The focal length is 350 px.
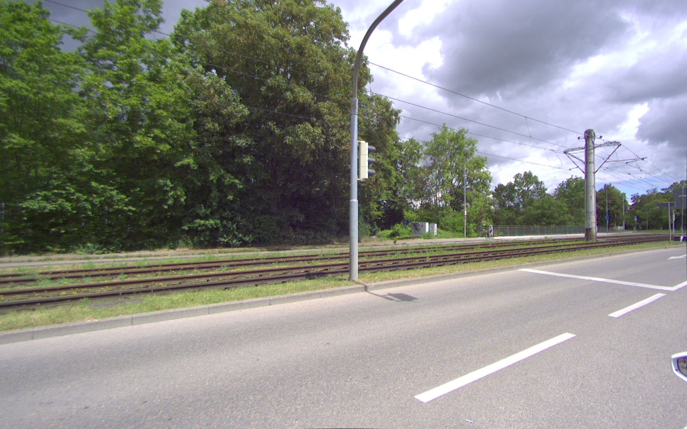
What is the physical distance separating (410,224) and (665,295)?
2985cm

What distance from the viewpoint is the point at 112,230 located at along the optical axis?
59.7 ft

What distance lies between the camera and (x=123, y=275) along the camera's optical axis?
9.16 metres

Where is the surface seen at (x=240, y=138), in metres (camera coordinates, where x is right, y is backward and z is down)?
(-5.64, -18.76, -4.00)

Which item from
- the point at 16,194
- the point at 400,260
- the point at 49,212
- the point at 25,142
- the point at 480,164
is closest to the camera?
the point at 400,260

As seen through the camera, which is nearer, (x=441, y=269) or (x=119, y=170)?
(x=441, y=269)

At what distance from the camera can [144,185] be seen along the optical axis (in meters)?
17.8

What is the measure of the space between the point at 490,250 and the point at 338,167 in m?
13.0

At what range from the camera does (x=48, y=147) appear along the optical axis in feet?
60.0

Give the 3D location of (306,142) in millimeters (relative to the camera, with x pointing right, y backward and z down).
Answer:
(-2054, -18361, -3735)

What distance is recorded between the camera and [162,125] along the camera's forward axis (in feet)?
57.2

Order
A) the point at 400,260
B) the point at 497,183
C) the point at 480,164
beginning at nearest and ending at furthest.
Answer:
the point at 400,260 → the point at 480,164 → the point at 497,183

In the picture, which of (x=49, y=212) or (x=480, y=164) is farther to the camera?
(x=480, y=164)

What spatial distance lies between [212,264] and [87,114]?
14858 millimetres

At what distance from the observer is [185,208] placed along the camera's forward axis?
19.7 metres

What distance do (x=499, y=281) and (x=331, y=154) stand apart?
61.0 ft

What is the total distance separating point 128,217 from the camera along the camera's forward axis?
18505 millimetres

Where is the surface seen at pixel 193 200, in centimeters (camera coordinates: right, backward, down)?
(-877, -2028, -94)

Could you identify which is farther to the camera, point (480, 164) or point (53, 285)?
point (480, 164)

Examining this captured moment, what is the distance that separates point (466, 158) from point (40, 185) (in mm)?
38625

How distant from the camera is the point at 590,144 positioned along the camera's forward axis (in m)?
27.7

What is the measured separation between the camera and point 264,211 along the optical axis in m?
23.3

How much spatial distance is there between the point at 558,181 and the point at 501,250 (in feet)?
198
